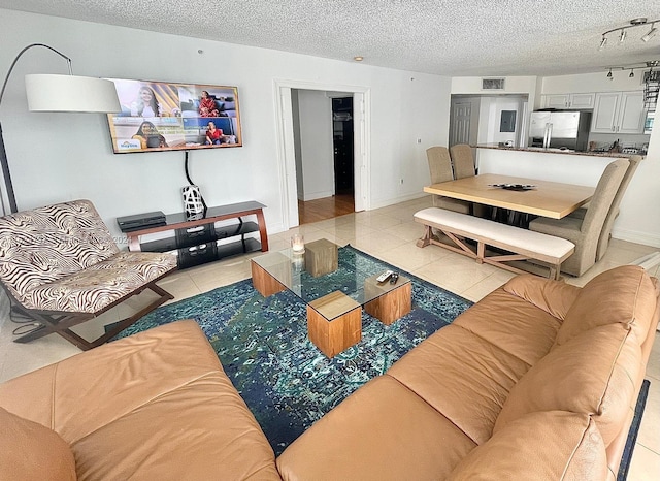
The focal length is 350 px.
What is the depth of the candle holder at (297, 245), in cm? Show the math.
Edge pixels: (297, 233), (299, 254)
Actual size ≈ 19.3 cm
Size in pixels = sqrt((299 - 297)^2 + (254 - 233)^2) = 21 px
Depth = focal length * actual size / size in pixels = 350 * 19.3 / 21 = 321.7 cm
